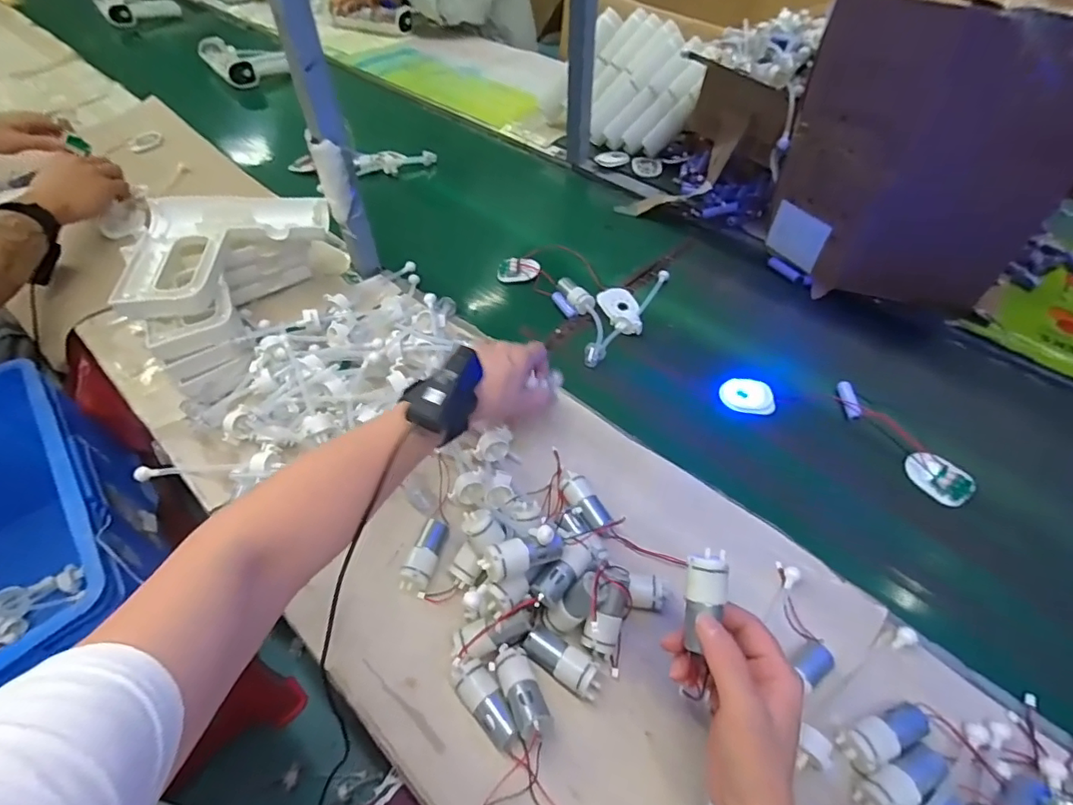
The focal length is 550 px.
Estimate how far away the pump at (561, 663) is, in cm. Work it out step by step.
Edges: (529, 632), (599, 689)
Physical size ~ 7.0 cm
Size in the image = sqrt((599 - 529)**2 + (689 - 632)**2) = 90 px
Depth = focal length * physical size / size in the image = 550 * 7.0 / 90 = 42.8 cm
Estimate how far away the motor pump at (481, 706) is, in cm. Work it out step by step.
Edges: (454, 664), (513, 748)
Physical size ~ 7.6 cm
Size in the image = sqrt((513 - 454)**2 + (748 - 664)**2) = 103 px
Depth = focal length * physical size / size in the image = 550 * 7.6 / 103 = 40.6 cm
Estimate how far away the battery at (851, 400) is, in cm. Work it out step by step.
Edges: (841, 380), (857, 419)
Physical size ~ 4.6 cm
Size in the image = sqrt((857 - 841)**2 + (419 - 380)**2) = 42 px
Depth = focal length * physical size / size in the image = 550 * 4.6 / 42 = 60.2 cm
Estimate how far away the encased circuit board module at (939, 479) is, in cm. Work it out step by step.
Edges: (905, 458), (970, 499)
Physical size ~ 7.7 cm
Size in the image = sqrt((970 - 905)**2 + (499 - 458)**2) = 77 px
Depth = focal length * physical size / size in the image = 550 * 7.7 / 77 = 55.0 cm
